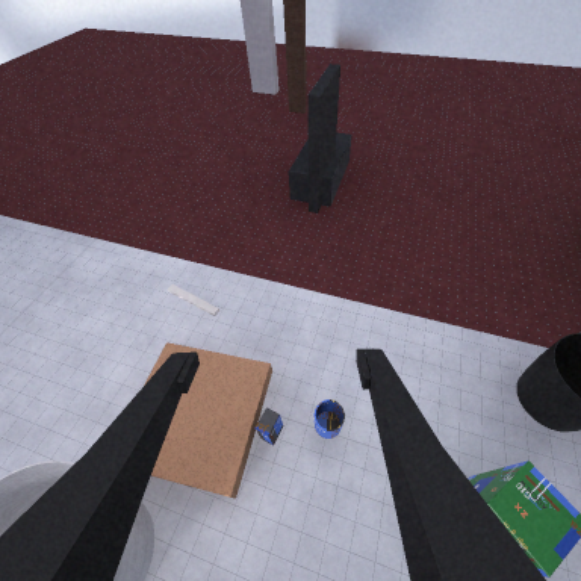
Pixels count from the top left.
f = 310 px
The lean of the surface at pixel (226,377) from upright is 90 deg.
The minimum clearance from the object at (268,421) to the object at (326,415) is 3.7cm.
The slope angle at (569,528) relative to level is 0 deg.
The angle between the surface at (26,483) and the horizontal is 86 deg.
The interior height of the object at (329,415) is 3.9cm.
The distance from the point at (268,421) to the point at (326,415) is 8.4cm.
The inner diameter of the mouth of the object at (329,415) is 3.0cm.
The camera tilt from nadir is 37 deg.
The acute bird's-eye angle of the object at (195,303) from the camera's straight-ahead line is 54 deg.
